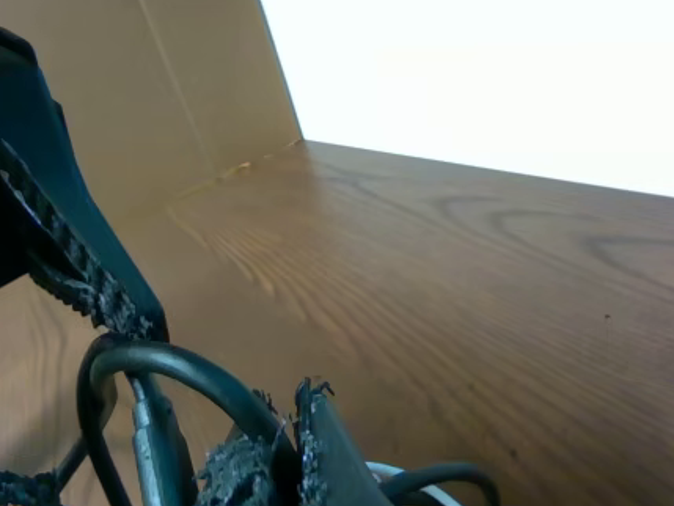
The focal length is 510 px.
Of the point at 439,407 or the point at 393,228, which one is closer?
the point at 439,407

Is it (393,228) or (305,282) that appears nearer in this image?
(305,282)

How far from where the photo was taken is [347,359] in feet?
1.470

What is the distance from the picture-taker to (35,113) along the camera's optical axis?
0.382 ft

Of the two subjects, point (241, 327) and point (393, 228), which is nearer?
point (241, 327)

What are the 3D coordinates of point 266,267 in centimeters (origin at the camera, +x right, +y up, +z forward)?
(-9.0, -1.9, 63.7)

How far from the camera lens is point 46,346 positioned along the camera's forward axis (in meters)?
0.614

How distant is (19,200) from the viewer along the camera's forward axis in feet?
0.410

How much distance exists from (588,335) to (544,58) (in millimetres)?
323

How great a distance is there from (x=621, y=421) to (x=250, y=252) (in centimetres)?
47.3

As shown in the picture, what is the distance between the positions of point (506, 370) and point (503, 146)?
0.372 metres

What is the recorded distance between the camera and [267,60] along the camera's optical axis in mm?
1023

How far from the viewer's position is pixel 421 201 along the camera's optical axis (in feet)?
2.239

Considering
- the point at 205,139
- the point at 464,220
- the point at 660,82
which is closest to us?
the point at 660,82

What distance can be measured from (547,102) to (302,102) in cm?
56.1

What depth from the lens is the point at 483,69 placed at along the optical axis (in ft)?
2.133

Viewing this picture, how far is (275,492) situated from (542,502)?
0.287m

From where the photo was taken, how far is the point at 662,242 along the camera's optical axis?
0.479 m

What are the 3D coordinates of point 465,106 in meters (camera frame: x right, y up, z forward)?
(0.167, 0.194, 0.701)

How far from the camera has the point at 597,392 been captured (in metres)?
0.358

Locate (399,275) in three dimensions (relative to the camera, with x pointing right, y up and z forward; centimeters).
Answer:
(6.3, -2.4, 54.3)

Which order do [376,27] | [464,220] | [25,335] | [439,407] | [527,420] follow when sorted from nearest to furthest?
[527,420] → [439,407] → [464,220] → [25,335] → [376,27]

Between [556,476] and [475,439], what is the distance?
0.052 metres
